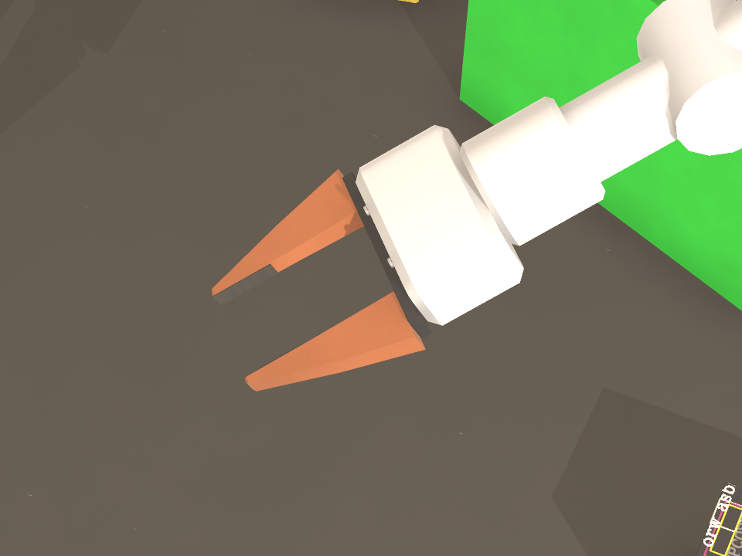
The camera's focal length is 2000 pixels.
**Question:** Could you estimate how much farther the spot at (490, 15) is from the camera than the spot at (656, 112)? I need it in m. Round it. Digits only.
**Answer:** 0.4

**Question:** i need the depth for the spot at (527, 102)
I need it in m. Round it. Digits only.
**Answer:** 1.3

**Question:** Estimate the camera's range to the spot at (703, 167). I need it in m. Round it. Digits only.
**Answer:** 1.2

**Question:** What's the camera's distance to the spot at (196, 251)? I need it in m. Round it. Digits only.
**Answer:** 1.3

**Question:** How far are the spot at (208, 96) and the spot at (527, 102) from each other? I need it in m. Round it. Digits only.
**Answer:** 0.2

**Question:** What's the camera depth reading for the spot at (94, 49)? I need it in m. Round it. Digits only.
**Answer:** 1.4

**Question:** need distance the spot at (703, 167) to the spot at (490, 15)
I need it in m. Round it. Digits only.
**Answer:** 0.2

